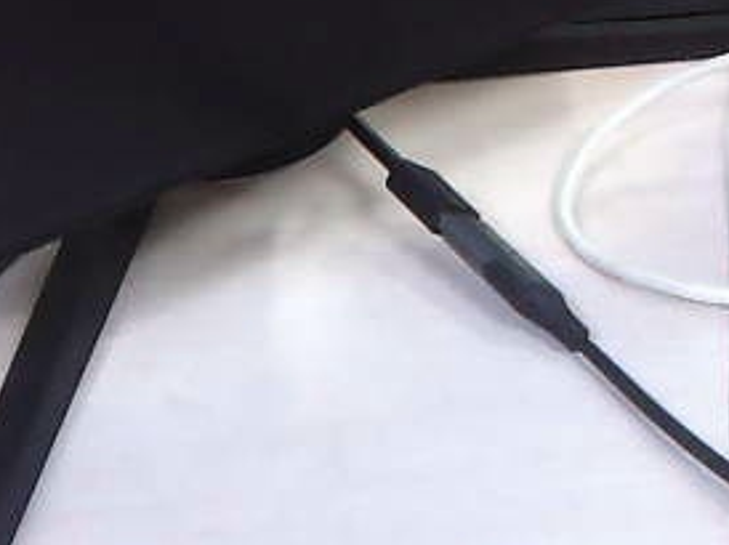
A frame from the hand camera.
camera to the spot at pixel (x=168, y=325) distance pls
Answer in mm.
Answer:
374mm
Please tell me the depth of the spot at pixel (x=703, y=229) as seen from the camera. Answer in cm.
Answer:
38.1cm
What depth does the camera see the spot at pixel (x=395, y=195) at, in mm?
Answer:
389mm
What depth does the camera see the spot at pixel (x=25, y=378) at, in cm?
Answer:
34.9cm
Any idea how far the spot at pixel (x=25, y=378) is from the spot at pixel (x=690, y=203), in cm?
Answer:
21.3cm
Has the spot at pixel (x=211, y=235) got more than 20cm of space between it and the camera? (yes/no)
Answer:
Yes
